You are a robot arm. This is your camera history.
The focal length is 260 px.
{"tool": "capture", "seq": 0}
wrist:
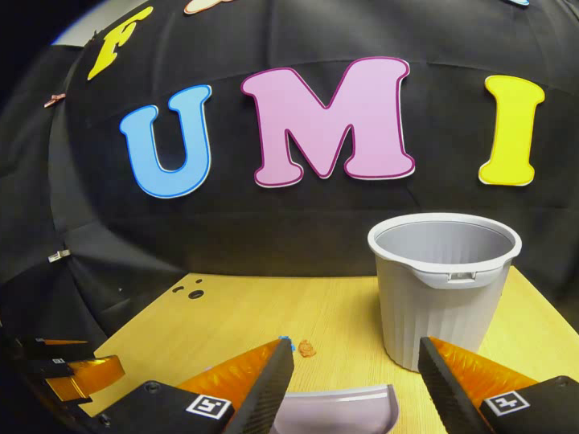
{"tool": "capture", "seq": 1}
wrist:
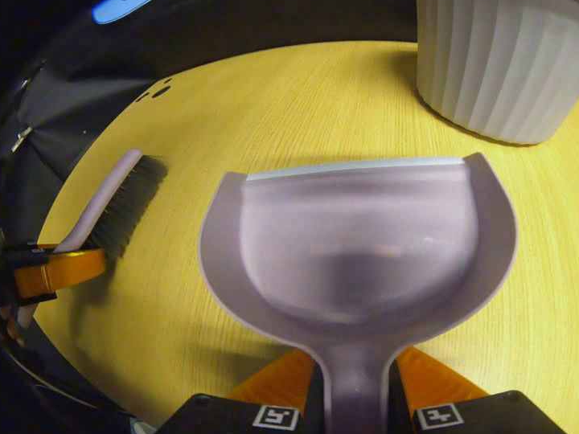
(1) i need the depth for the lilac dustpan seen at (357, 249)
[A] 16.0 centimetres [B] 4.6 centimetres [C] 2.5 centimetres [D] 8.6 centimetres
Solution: A
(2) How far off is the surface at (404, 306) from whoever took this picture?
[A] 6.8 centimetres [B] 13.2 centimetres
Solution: B
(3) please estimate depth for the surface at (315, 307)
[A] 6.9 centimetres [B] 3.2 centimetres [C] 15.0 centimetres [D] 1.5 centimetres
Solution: C
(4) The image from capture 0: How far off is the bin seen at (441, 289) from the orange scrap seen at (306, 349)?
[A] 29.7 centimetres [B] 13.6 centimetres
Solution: A
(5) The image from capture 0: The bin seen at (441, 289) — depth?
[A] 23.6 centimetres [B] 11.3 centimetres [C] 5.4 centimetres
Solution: A
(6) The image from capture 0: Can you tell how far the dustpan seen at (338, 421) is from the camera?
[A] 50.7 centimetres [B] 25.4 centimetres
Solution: B
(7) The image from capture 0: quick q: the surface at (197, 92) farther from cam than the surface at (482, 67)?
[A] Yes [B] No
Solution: A
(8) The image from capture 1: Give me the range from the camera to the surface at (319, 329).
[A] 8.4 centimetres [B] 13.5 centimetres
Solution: B
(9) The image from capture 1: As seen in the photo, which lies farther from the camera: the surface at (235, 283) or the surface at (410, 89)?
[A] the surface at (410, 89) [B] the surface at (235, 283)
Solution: A
